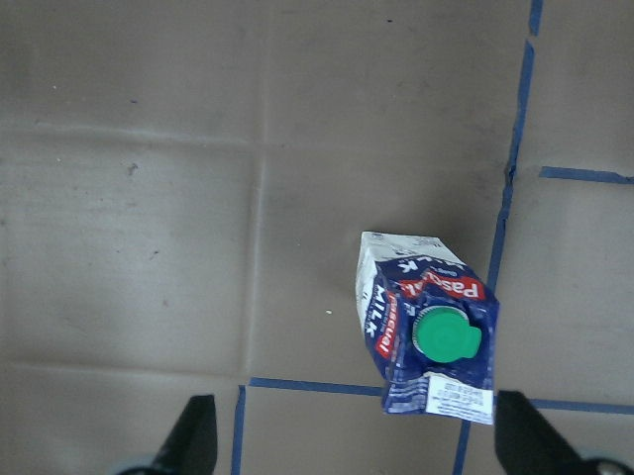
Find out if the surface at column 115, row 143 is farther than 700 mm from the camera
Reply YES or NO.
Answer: NO
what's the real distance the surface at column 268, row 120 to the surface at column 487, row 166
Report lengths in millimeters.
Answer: 207 mm
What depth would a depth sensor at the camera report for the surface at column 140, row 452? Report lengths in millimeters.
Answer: 488 mm
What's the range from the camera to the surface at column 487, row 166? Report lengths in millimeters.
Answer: 428 mm
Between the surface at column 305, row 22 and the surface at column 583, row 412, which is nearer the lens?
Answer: The surface at column 305, row 22
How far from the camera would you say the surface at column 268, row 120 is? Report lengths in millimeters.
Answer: 420 mm
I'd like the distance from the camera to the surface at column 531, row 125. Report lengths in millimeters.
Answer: 420 mm
